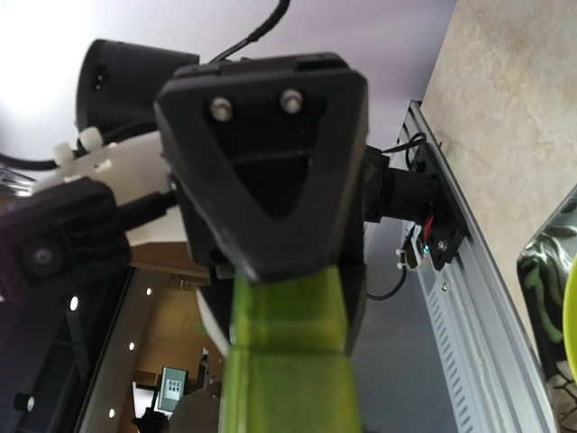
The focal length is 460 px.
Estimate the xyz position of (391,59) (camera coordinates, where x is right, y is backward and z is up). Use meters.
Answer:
(0.165, -0.677, 0.241)

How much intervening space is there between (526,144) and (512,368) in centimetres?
19.7

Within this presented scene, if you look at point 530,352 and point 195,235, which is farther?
point 530,352

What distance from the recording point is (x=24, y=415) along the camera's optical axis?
3947 millimetres

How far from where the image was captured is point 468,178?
0.492 meters

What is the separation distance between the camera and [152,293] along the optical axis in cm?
607.6

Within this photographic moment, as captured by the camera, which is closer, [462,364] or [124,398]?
[462,364]

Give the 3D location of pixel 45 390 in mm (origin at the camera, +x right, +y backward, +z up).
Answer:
(-2512, -4350, -1825)

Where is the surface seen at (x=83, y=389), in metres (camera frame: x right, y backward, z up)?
(-2.327, -4.896, -1.999)

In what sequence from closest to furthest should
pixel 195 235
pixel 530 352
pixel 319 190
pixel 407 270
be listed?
1. pixel 319 190
2. pixel 195 235
3. pixel 530 352
4. pixel 407 270

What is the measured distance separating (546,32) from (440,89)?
0.797 feet

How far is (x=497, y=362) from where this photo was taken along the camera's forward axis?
0.373 metres

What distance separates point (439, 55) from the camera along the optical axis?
0.622 metres

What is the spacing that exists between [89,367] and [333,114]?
18.882ft

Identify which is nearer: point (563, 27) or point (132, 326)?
point (563, 27)

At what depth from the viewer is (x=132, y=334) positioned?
5.662 m

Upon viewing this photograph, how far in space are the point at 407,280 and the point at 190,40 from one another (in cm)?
46.6

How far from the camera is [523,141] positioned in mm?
390

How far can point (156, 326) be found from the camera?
581.2 centimetres

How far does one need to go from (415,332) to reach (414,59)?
405mm

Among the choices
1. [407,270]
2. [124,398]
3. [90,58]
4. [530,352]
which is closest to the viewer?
[90,58]

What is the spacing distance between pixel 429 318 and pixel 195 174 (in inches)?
18.75

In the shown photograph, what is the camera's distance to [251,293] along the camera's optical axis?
0.101 m
